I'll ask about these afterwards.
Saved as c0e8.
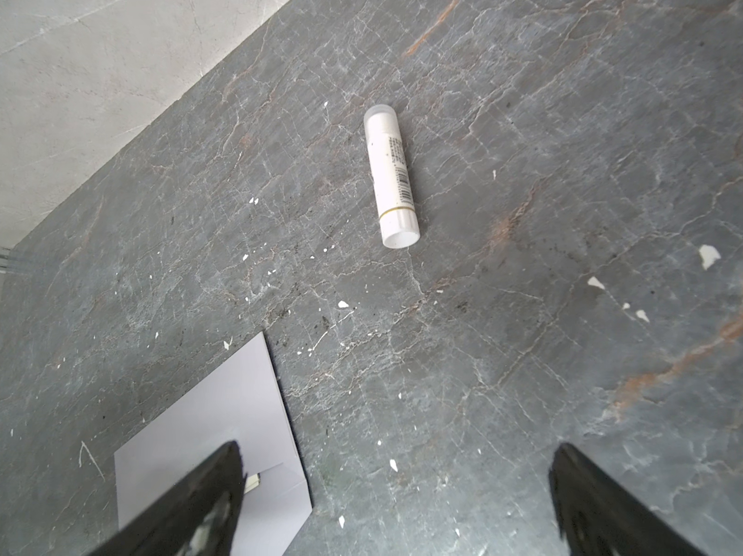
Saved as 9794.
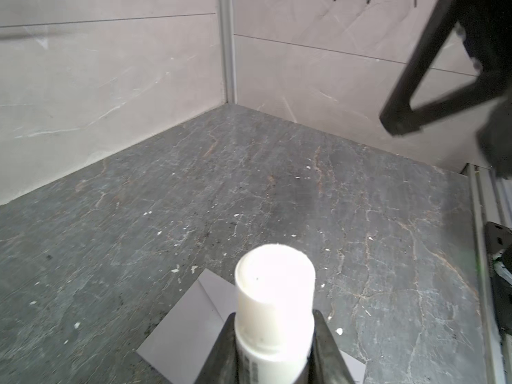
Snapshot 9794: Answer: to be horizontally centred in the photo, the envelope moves right.
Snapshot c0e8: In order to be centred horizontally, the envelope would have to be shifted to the right.
